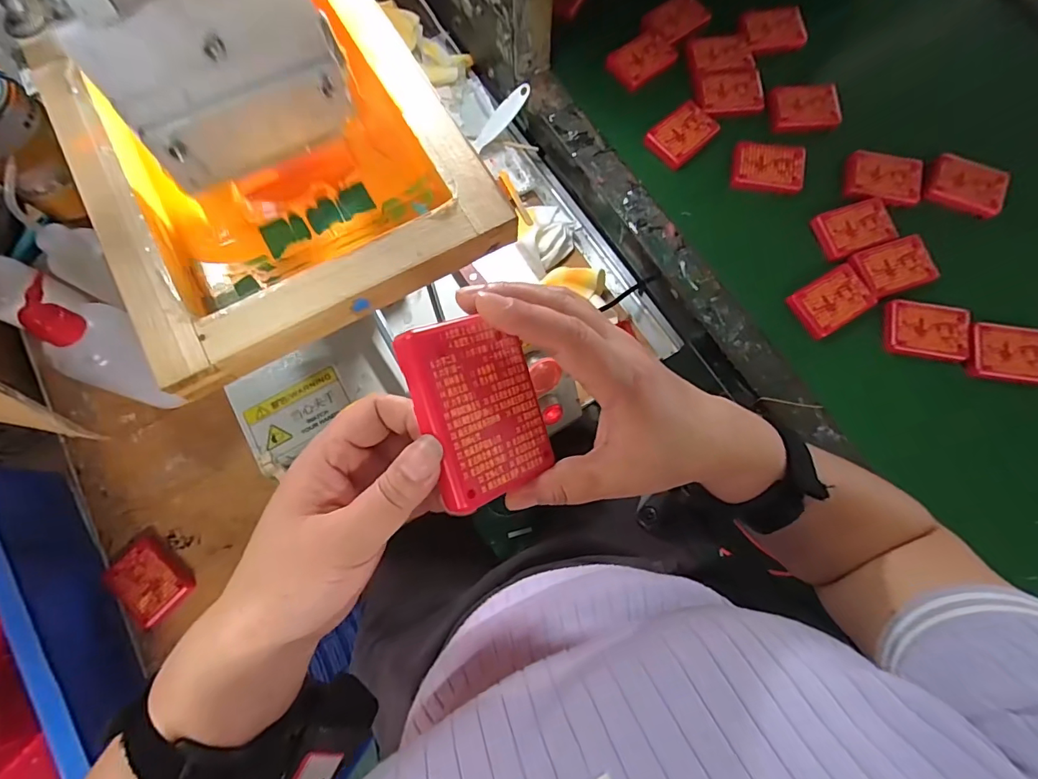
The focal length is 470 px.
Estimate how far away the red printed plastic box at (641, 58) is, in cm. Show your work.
Edge pixels: (614, 77), (667, 41)
True size ~ 8.0 cm
Size in the image = sqrt((667 - 614)**2 + (77 - 41)**2) = 64 px
Depth = focal length * true size / size in the image = 470 * 8.0 / 64 = 58.8 cm
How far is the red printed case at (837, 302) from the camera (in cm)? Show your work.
Edge pixels: (800, 322), (863, 281)
True size ~ 8.1 cm
Size in the image = sqrt((863 - 800)**2 + (322 - 281)**2) = 75 px
Depth = focal length * true size / size in the image = 470 * 8.1 / 75 = 50.8 cm
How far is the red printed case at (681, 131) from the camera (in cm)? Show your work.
Edge pixels: (657, 156), (704, 111)
True size ~ 7.9 cm
Size in the image = sqrt((704 - 657)**2 + (156 - 111)**2) = 65 px
Depth = focal length * true size / size in the image = 470 * 7.9 / 65 = 57.1 cm
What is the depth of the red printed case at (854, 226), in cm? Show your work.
Edge pixels: (818, 242), (889, 214)
True size ~ 8.6 cm
Size in the image = sqrt((889 - 818)**2 + (242 - 214)**2) = 76 px
Depth = focal length * true size / size in the image = 470 * 8.6 / 76 = 53.2 cm
